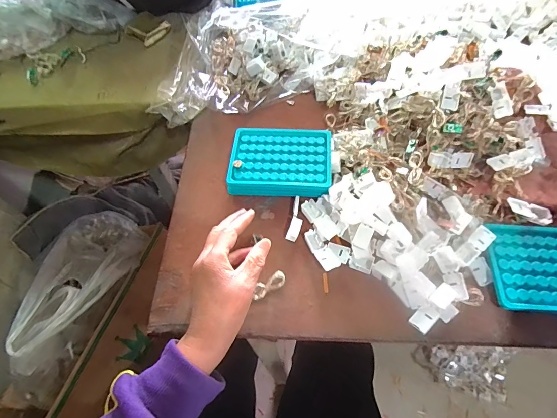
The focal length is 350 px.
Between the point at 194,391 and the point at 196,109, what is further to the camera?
the point at 196,109

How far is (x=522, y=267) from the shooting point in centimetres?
39.0

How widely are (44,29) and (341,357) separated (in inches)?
31.61

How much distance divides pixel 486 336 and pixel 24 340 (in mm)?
570

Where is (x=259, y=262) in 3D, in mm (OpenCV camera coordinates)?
(-20, 53, 358)

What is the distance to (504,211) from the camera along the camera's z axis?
16.64 inches

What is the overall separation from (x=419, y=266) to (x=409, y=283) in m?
0.02

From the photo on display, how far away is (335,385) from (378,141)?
0.39m

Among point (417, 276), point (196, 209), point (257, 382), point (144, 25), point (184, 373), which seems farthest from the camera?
point (257, 382)

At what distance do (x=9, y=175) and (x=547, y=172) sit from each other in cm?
125.1

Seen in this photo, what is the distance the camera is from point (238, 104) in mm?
560

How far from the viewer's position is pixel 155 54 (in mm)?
585

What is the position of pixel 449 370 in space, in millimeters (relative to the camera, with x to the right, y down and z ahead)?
(443, 416, 942)

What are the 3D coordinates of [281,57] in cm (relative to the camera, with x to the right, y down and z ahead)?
(0.3, -25.3, 56.1)

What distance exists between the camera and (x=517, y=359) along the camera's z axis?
3.128ft

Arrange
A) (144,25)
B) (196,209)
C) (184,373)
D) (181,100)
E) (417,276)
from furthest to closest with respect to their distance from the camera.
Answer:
(144,25) → (181,100) → (196,209) → (417,276) → (184,373)

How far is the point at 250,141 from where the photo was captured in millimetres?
480

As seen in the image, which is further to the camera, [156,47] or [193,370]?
[156,47]

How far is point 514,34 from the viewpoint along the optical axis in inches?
23.94

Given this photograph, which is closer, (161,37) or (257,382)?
(161,37)

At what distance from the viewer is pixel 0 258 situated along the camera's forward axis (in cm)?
72.8

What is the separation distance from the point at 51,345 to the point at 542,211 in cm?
72.3

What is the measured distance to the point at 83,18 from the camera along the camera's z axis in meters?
0.62
